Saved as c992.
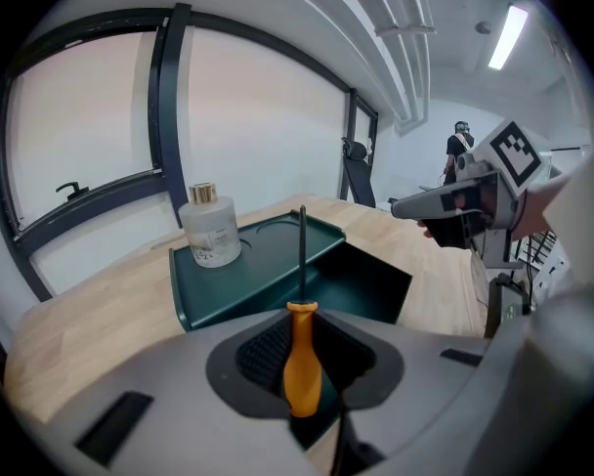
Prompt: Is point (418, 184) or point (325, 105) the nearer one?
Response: point (325, 105)

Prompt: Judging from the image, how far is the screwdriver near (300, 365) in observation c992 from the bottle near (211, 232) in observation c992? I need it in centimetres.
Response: 15.3 cm

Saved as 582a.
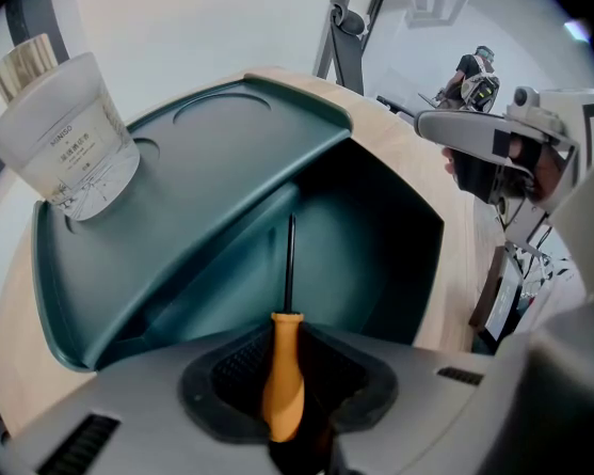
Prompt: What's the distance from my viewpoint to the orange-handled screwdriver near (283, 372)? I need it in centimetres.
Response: 8.6 cm

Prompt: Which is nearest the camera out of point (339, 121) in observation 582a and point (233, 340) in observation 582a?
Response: point (233, 340) in observation 582a

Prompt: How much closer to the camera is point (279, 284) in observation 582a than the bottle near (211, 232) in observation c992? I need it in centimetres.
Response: 2.9 cm

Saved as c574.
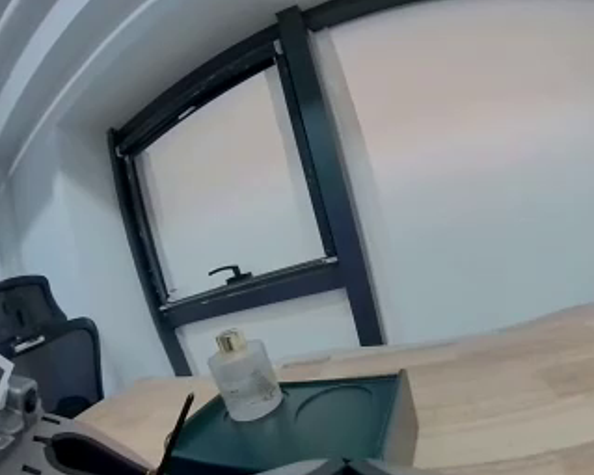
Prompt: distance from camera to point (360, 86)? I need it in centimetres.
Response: 87.0 cm

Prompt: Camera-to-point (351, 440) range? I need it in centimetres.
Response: 18.0 cm

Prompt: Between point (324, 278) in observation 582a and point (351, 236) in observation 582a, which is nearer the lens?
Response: point (324, 278) in observation 582a

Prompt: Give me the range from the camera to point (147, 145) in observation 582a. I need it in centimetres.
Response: 7.7 cm

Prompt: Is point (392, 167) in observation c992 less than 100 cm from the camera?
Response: no

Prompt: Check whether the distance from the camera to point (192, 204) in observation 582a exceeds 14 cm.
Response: no

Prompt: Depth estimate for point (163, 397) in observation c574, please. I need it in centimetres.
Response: 59.7 cm

